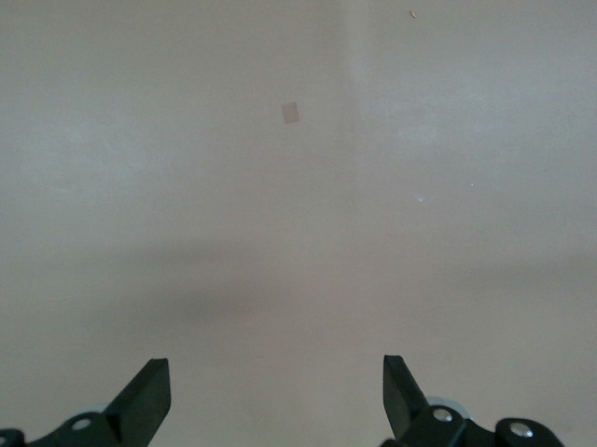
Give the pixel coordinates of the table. [274, 372]
